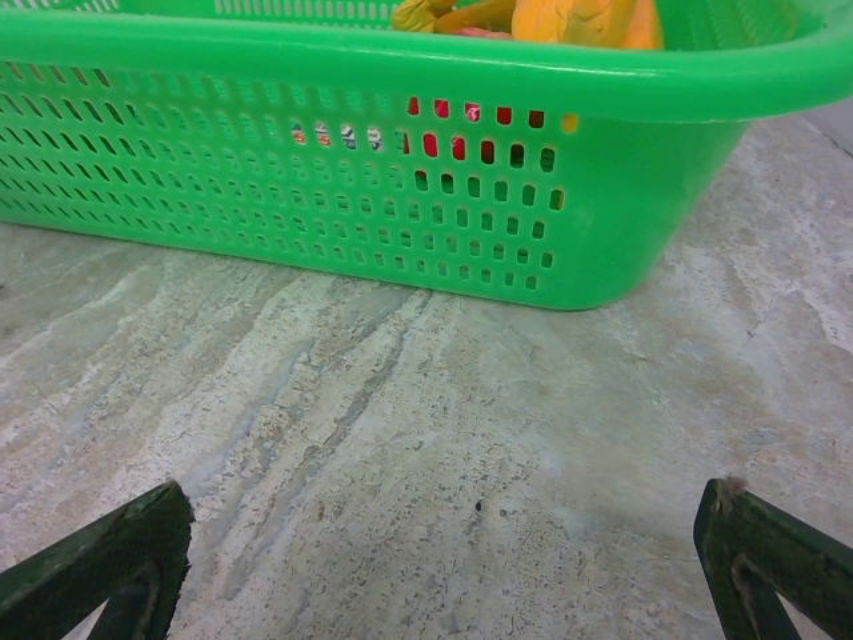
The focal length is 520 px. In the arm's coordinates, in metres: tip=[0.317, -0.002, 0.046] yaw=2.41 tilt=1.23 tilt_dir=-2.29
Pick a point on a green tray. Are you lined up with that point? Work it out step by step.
Green tray: at (400, 80)
Spot straight below the gripper: (447, 583)
Gap right in the picture ≈ -0.006 m
Gap up in the picture ≈ 0.063 m
Picture right, in the arm's axes = (cos(yaw), sin(yaw)) = (cos(2.41), sin(2.41)) = (-0.744, 0.668)
Picture up, in the arm's axes = (-sin(yaw), cos(yaw)) = (-0.668, -0.744)
Move = gap right * picture right + gap up * picture up = -0.006 * (-0.744, 0.668) + 0.063 * (-0.668, -0.744) = (-0.038, -0.051) m
Goal = tip + move = (0.317, -0.002) + (-0.038, -0.051) = (0.279, -0.053) m
Length of the move = sqrt((-0.038)^2 + (-0.051)^2) = 0.064 m
Lined up (within 0.02 m)? 0.064 >= 0.02, so no
